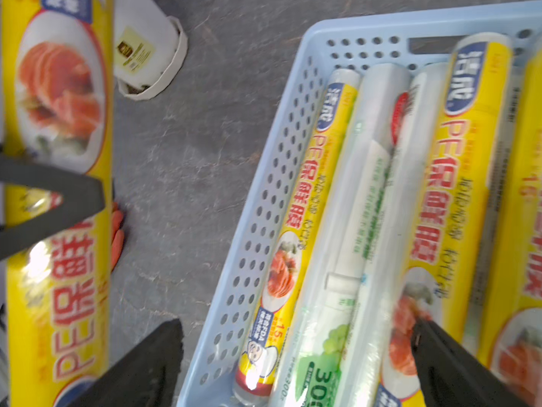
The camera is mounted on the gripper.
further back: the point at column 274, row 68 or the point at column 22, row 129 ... the point at column 274, row 68
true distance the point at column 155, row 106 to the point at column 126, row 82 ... 70 mm
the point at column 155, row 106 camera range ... 472 mm
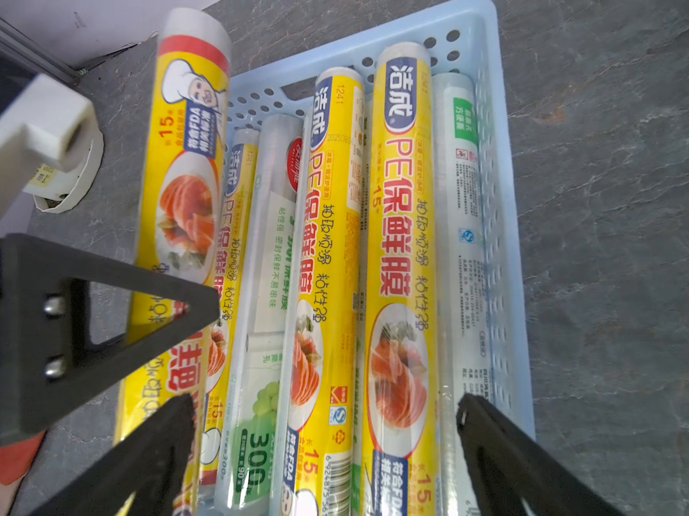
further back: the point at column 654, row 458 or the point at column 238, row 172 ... the point at column 238, row 172
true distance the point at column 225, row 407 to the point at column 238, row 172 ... 199 mm
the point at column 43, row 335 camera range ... 89 mm
